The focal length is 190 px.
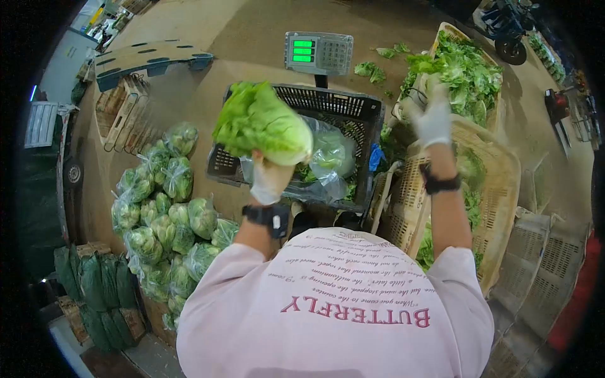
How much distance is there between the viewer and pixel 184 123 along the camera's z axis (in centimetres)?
131.1

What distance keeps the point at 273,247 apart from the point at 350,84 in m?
1.384

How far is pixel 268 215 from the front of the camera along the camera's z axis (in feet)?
1.239

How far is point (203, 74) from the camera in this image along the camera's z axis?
54.13 inches

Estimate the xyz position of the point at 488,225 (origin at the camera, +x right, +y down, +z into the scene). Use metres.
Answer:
(0.785, 0.141, 0.576)

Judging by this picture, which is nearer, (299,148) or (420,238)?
(299,148)

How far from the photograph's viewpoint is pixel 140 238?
0.922 metres

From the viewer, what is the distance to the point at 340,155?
0.534 m

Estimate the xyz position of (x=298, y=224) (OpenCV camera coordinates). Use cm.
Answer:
(-8.5, 20.6, 126.2)

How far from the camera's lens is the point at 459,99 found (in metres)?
0.556

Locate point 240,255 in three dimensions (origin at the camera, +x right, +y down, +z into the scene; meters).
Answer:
(-0.139, 0.122, 0.345)

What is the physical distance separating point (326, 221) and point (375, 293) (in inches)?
41.52

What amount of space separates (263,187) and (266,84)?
0.629ft

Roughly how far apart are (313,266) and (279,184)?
0.191m

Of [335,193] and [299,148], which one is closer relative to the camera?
[299,148]

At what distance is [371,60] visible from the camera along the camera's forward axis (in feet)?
4.152

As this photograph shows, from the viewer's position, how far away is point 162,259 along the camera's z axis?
1.093 m

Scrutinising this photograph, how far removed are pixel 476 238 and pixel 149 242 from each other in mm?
1932

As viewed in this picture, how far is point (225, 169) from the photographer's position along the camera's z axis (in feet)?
2.477

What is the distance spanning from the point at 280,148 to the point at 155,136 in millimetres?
1645
